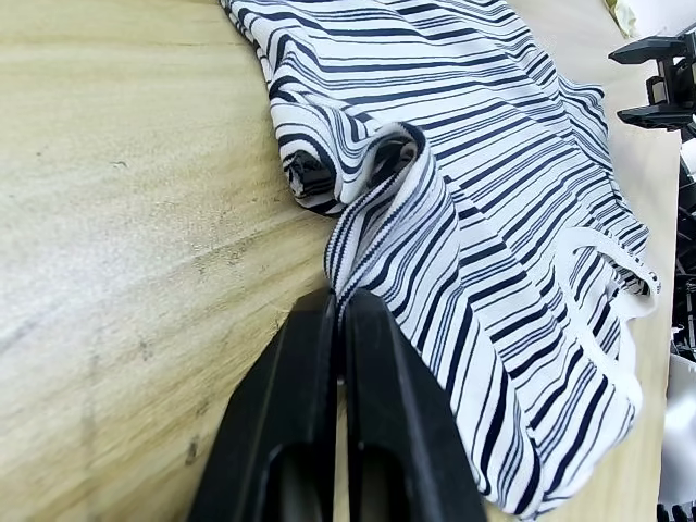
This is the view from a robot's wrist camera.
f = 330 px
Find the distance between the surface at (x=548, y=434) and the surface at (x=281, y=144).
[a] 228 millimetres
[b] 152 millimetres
b
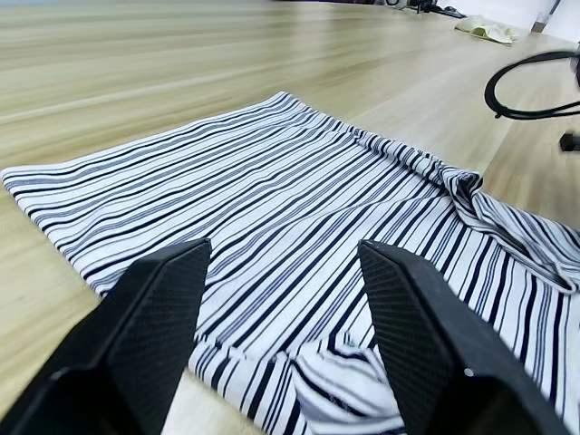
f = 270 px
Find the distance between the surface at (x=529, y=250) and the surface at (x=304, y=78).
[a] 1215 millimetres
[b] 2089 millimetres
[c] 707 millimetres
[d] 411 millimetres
d
